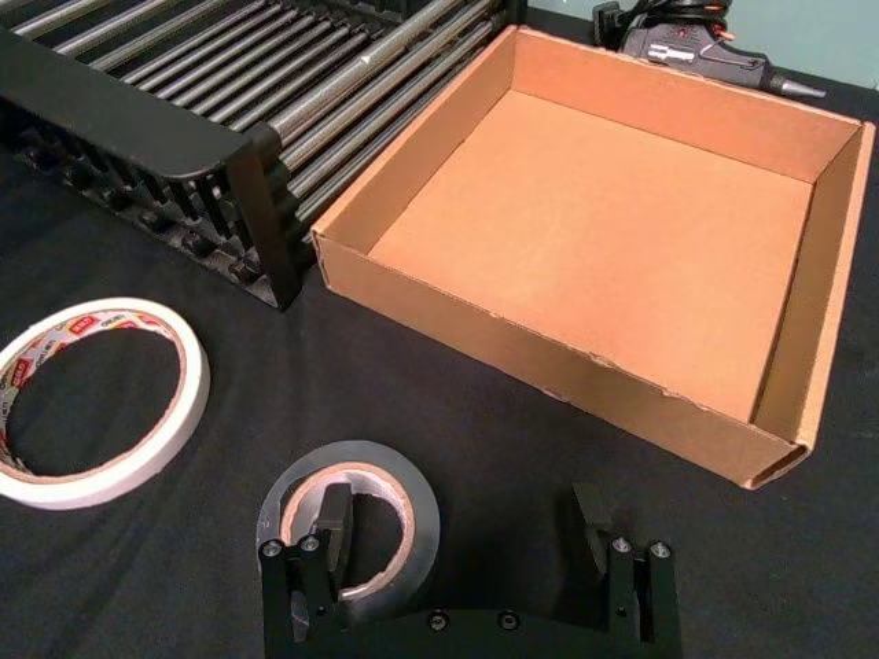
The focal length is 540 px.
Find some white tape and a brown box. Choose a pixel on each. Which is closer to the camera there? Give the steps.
White tape: at (96, 398), depth ≈ 22.9 cm
Brown box: at (550, 363), depth ≈ 20.8 cm
Depths: 20.8 < 22.9
Closer: brown box
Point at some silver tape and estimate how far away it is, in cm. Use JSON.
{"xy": [350, 474], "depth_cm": 19.3}
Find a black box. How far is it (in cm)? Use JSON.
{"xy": [153, 131], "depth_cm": 18.9}
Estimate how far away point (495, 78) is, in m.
0.33
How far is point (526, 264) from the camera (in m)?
0.27
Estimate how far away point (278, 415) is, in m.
0.22
